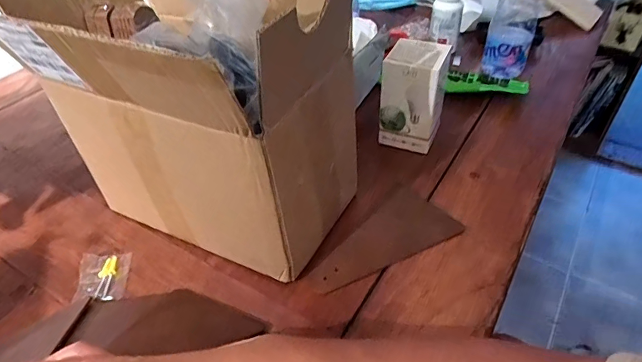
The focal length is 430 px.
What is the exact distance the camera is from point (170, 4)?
0.48 metres

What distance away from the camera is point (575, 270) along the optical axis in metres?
1.21

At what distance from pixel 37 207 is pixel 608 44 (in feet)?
4.79

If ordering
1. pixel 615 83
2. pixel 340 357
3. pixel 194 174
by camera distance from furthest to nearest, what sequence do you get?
pixel 615 83 → pixel 194 174 → pixel 340 357

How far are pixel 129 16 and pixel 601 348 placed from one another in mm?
1260

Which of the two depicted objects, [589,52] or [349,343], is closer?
[349,343]

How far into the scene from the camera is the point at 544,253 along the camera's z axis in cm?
125.7

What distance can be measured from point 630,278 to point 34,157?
146.1 centimetres

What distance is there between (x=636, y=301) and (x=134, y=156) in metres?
1.35

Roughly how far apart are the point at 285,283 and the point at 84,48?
10.30 inches

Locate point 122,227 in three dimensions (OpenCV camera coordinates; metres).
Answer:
(-0.227, 0.053, 0.492)

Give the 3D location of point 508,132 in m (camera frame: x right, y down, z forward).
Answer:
(0.253, -0.066, 0.581)

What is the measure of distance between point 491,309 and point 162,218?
33.7 cm

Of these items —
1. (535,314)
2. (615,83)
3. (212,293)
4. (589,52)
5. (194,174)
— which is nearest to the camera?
(194,174)

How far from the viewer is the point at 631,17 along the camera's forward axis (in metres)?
1.21

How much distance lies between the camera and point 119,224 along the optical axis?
1.626 feet

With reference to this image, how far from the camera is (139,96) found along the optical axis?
322 mm

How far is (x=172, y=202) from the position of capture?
415 mm

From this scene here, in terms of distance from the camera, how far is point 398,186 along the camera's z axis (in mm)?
518

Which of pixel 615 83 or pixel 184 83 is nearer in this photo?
pixel 184 83

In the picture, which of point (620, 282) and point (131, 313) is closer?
point (131, 313)

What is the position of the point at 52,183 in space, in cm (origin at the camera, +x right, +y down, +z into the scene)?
(-34.6, 0.3, 55.4)

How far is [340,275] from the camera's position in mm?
426
